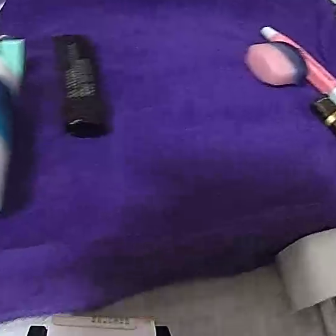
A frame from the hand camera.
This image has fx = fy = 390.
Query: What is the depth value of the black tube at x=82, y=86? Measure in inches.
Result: 7.6 in from the camera.
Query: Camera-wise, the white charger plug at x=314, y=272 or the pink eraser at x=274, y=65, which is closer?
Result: The white charger plug sits closer.
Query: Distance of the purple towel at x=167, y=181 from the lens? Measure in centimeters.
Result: It's 18.1 cm away.
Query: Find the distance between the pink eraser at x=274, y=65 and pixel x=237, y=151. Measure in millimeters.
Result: 78 mm
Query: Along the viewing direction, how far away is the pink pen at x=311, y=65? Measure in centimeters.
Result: Roughly 26.5 cm from the viewpoint.
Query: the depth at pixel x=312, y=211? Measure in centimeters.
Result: The camera is 15.3 cm from pixel x=312, y=211.
